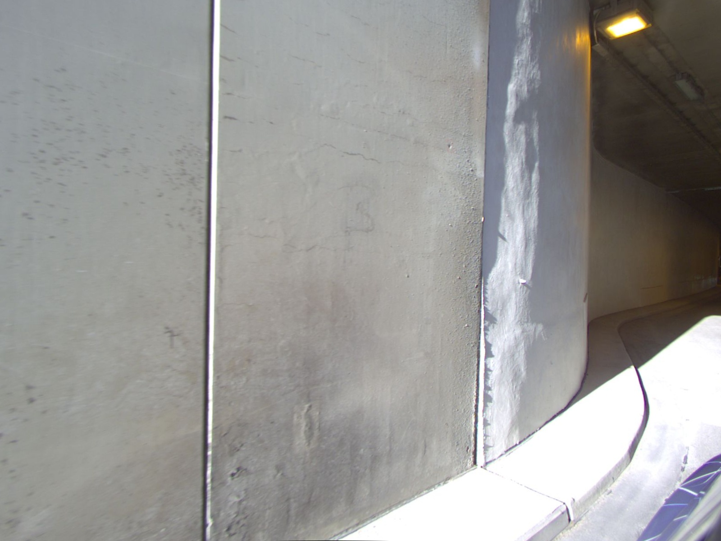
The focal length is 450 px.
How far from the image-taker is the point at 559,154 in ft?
13.7

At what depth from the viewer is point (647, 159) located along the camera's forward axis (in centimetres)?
1358

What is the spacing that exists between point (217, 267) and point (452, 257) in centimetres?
161

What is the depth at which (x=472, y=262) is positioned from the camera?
3.06 m

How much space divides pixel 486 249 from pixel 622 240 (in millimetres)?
13152

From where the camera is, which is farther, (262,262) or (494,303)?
(494,303)

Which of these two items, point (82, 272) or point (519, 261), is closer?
point (82, 272)

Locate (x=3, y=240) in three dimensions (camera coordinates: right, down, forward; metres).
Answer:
(-1.10, -0.09, 1.31)

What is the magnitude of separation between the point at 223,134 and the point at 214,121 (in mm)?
61

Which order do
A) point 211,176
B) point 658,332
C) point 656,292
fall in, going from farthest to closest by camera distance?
1. point 656,292
2. point 658,332
3. point 211,176

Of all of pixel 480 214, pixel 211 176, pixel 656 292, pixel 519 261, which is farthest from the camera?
pixel 656 292

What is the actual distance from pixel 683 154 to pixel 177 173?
1512 cm

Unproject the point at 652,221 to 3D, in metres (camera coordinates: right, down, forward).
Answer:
(10.50, -1.71, 16.79)

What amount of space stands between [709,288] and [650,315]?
57.1ft

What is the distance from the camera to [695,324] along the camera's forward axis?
39.3ft

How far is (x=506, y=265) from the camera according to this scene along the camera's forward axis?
342cm

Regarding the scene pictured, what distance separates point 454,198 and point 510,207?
756mm

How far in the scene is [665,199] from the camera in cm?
1813

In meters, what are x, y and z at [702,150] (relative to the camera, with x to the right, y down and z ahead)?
(9.16, -3.11, 12.58)

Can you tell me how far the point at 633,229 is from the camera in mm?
15122

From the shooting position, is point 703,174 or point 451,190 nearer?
point 451,190

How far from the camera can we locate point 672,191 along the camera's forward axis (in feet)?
61.8

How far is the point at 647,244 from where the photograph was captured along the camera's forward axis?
16367mm
